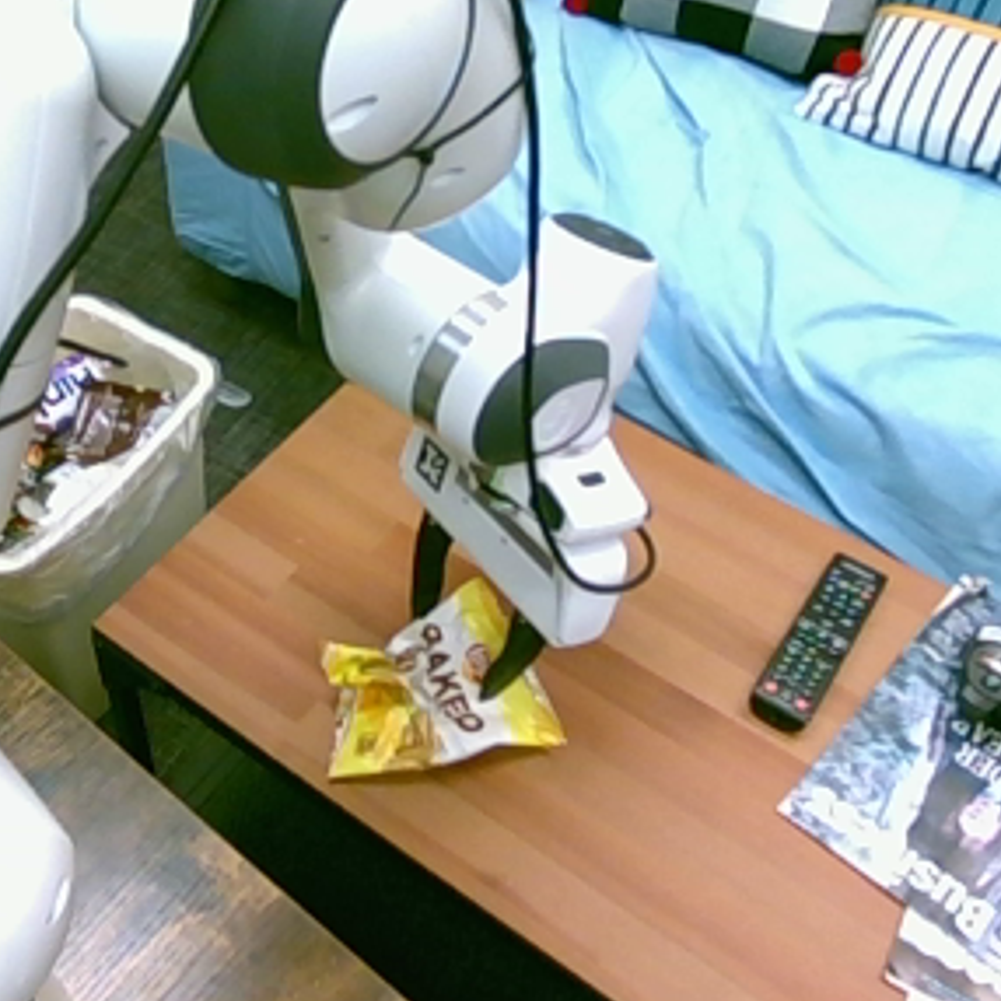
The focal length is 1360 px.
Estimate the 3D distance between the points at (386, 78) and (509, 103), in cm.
17.5
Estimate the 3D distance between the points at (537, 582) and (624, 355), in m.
0.162
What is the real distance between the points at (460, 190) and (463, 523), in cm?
40.7
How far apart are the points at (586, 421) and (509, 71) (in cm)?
30.6
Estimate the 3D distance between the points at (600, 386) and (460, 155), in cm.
26.7
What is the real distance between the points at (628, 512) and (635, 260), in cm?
16.1
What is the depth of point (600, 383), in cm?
78.8
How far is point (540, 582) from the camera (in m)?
0.882
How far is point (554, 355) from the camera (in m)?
0.754
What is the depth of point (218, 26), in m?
0.390
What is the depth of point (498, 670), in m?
0.941
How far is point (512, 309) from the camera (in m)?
0.768
